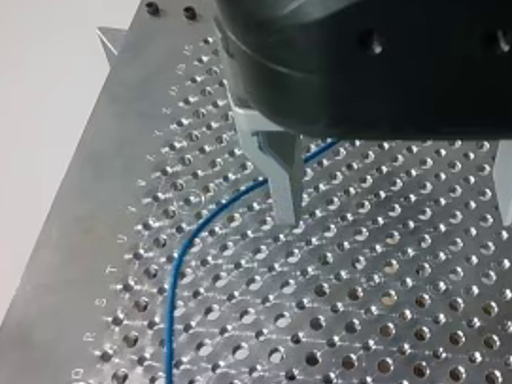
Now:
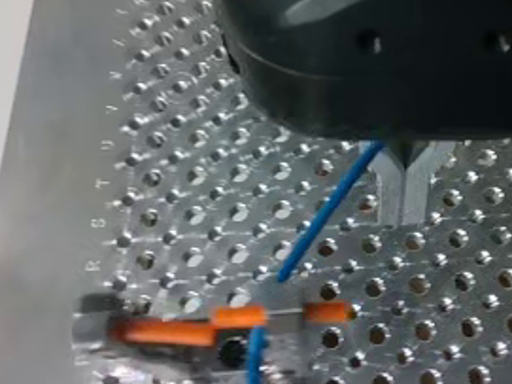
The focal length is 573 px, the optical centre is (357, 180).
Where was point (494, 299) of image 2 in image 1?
out of view
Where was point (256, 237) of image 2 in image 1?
[230, 301]
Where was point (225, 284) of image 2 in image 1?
[197, 336]
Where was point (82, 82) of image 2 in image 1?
[124, 155]
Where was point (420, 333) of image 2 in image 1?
out of view
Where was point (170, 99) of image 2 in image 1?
[188, 180]
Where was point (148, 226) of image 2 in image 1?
[148, 278]
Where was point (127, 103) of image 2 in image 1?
[155, 177]
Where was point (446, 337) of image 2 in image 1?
out of view
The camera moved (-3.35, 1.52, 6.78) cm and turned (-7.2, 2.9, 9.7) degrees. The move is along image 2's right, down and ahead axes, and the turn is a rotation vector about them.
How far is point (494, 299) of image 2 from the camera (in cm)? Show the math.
Same point in image 1: out of view, so can't triangulate
Depth by eye ~ 24.8 cm
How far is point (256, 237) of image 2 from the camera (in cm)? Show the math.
Same point in image 1: (230, 301)
Lens distortion: small
Without the rotation = (230, 301) rotated by (7.2, -2.9, -9.7) degrees = (218, 250)
Parallax in x = 218 - 256 = -38 px
Pixels from centre = 218 - 357 = -139 px
Depth = (focal length * move right - pixels from centre * move ahead) / parallax = (573 * (-3.35) - (-139) * 6.78) / (-38) = (-1919.55 - (-942.42)) / (-38) = -977.13 / (-38) = 25.7 cm
